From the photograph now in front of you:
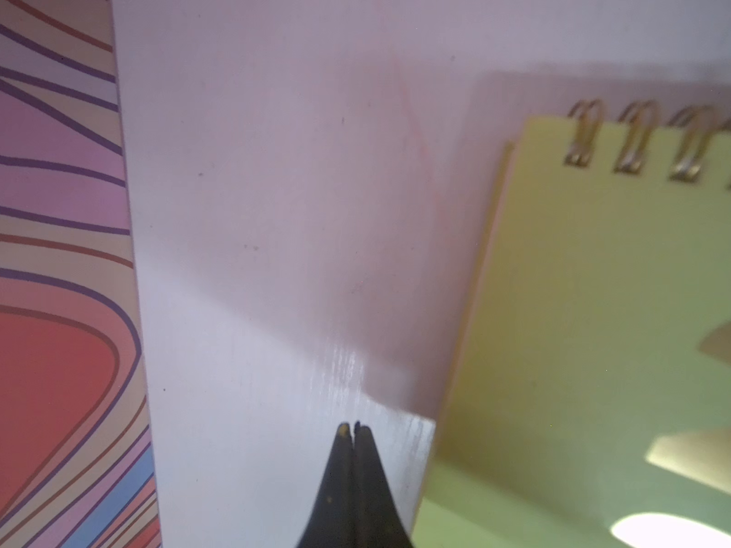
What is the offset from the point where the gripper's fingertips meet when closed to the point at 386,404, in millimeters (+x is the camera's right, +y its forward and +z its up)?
(12, 10, 8)

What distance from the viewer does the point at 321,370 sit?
0.112 m

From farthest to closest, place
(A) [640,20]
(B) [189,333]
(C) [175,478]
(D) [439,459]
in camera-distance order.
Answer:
(C) [175,478] > (B) [189,333] > (D) [439,459] > (A) [640,20]

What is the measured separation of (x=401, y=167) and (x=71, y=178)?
0.192 metres

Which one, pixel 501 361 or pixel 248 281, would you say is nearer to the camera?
pixel 501 361

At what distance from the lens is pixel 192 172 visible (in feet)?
0.371

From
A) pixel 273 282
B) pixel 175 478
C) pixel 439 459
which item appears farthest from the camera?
pixel 175 478

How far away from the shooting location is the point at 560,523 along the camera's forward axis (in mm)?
78

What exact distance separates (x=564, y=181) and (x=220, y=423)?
15.7 cm

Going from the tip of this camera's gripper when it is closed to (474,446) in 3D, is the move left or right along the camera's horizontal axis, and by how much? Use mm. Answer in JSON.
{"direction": "right", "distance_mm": 34}

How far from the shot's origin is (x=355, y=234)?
3.76 inches

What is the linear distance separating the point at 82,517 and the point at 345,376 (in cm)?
26.2

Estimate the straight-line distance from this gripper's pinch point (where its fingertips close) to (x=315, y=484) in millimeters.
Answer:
48

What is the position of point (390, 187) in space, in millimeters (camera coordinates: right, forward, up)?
(7, 88, 23)

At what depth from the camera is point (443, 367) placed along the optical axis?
0.312 ft

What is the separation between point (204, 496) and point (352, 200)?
16.8 cm

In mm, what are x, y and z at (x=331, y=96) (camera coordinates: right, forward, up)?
(-10, 88, 49)

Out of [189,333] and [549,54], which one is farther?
[189,333]

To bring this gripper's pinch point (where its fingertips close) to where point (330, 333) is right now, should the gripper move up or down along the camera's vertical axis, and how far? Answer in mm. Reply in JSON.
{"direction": "up", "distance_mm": 30}

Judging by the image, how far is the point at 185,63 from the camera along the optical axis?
10.3cm

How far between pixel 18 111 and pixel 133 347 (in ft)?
0.492

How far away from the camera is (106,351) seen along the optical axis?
202 millimetres

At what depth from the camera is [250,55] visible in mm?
94

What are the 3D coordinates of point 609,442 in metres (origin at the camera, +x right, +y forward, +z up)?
(0.053, 0.070, -0.034)

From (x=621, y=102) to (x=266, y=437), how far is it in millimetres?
154

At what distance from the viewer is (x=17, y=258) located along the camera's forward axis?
0.482 ft
